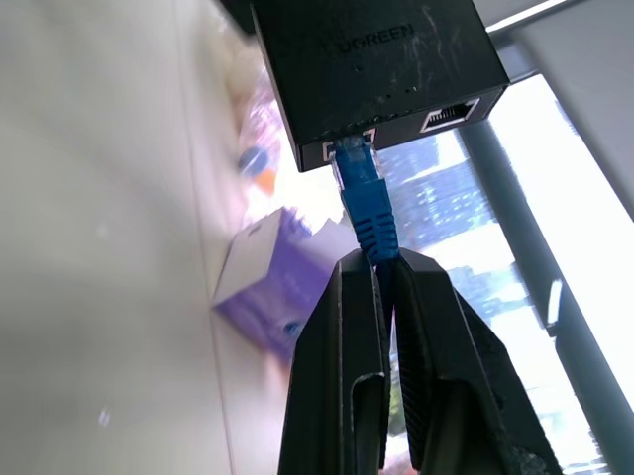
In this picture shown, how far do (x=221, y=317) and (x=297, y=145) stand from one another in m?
0.212

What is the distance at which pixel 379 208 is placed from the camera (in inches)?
3.47

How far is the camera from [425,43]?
0.096m

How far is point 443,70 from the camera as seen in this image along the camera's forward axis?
93 millimetres

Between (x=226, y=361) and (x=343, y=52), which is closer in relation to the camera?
(x=343, y=52)

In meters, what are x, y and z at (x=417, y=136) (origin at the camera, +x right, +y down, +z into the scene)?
(0.028, -0.026, 0.103)

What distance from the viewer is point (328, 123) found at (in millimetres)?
92

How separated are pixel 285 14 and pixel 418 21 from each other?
3.3 centimetres

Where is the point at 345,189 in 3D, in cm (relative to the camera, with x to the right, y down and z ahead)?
(0.8, -1.1, 8.9)

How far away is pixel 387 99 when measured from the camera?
0.304 feet

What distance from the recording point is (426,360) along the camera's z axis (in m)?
0.062

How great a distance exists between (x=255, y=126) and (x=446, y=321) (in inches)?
16.29

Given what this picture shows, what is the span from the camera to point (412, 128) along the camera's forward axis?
98 mm

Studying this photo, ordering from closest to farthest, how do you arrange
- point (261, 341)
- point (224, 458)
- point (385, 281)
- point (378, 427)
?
1. point (378, 427)
2. point (385, 281)
3. point (224, 458)
4. point (261, 341)

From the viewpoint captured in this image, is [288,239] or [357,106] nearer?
[357,106]

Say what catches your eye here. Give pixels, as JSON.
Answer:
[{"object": "thin bright-blue Ethernet cable", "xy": [364, 212]}]

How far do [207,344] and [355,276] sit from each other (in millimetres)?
198

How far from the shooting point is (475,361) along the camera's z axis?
60 mm
